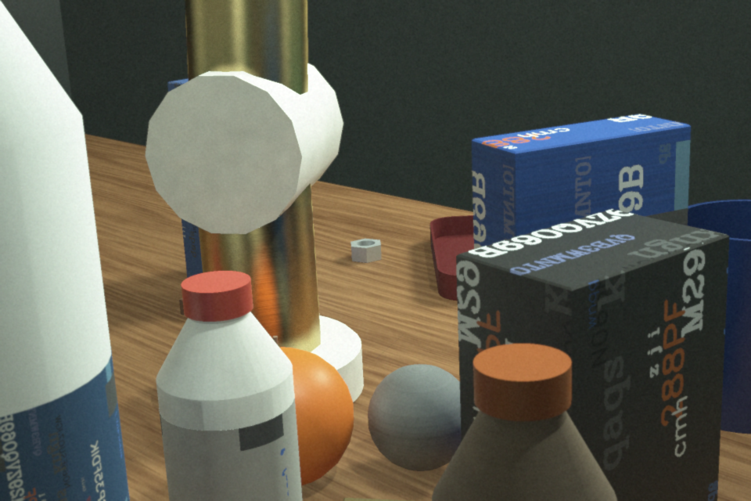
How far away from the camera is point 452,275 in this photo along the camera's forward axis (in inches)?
33.80

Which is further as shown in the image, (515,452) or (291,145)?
(291,145)

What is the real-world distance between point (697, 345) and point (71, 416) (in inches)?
9.79

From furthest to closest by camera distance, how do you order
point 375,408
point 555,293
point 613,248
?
point 375,408, point 613,248, point 555,293

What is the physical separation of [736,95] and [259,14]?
2872 millimetres

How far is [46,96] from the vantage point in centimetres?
32.8

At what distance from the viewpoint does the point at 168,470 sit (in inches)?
19.53

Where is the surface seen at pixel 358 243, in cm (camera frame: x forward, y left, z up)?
(98.2, 1.5, 0.7)

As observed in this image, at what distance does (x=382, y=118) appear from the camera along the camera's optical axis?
320.9 centimetres

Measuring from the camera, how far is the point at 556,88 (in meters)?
3.208

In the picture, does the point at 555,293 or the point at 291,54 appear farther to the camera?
the point at 291,54

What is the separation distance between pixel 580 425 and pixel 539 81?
9.402 ft

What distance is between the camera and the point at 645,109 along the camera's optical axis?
324.0 cm

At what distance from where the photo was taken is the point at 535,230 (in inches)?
19.74

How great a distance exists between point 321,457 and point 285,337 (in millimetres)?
114

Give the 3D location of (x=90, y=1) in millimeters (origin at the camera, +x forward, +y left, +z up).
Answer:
(3076, 782, 681)

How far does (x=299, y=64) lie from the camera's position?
63.4cm

